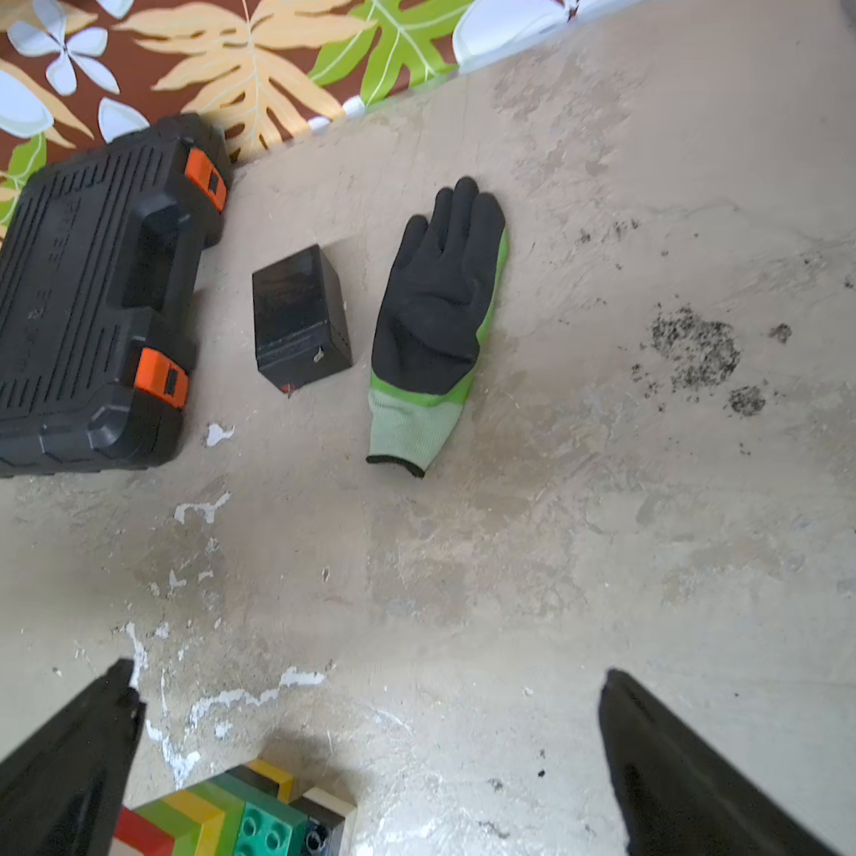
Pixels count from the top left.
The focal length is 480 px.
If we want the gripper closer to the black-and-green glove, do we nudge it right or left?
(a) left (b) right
b
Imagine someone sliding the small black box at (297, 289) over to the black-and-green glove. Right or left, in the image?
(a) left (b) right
b
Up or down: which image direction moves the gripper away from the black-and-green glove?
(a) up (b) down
b
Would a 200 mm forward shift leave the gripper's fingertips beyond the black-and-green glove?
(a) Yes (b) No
b
